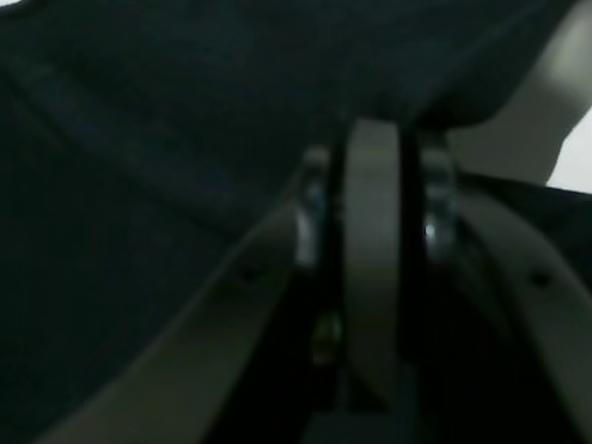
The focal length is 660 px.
Operator: By what amount is the spot at (267, 253) deeper than the spot at (146, 390)? (in centimetres)
Robot: Estimated 2.3 cm.
Operator: the depth at the spot at (532, 302)? (in centimetres)
Robot: The spot at (532, 302) sits about 7.6 cm away.
Operator: Measure the spot at (189, 432) to the spot at (146, 390), straight line. (in centimetres)
Robot: Close to 0.9 cm.
